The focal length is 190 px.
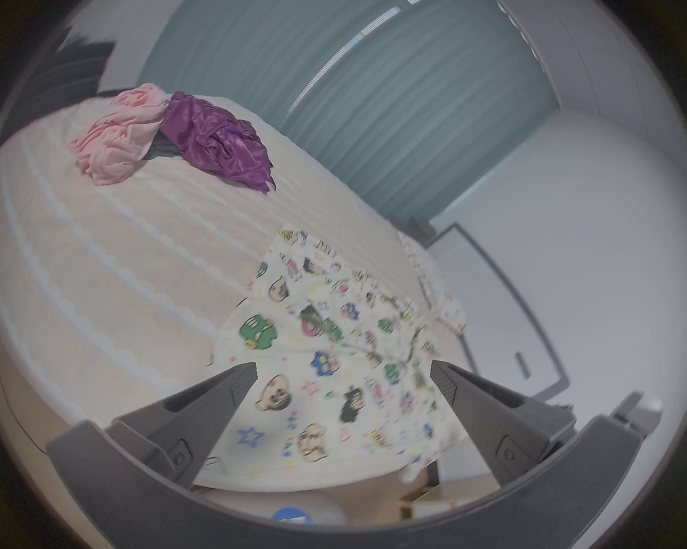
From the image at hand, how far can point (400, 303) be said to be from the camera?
1.907ft

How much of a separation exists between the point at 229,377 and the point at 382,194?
182.7cm

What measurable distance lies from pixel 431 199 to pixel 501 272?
1.038 metres

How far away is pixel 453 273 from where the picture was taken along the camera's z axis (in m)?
1.284

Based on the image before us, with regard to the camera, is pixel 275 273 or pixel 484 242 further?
pixel 484 242

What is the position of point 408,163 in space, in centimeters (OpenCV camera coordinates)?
(58.7, -98.7, 144.3)

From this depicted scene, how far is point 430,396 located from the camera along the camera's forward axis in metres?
0.399

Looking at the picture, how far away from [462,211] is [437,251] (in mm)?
500

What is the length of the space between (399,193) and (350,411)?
5.917 feet

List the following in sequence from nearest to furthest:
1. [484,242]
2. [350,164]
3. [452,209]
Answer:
[484,242] < [350,164] < [452,209]

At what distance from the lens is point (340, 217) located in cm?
72.8

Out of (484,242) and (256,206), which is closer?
(256,206)

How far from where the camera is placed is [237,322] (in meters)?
0.211

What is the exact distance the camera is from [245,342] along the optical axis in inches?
8.02

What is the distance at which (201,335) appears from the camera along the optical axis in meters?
0.173

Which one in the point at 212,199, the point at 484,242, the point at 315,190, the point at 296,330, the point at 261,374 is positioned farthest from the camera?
the point at 484,242

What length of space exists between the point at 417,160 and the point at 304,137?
98.4 cm

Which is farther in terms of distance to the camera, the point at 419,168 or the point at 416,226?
the point at 416,226

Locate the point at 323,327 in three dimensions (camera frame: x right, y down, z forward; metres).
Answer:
(-0.031, 0.084, 0.287)

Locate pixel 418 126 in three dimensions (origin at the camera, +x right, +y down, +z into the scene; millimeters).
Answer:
(633, -1228, 1210)

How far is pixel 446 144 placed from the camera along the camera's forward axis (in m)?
1.296

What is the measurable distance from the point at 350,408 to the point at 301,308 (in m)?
0.176

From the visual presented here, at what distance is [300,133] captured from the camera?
1229 millimetres
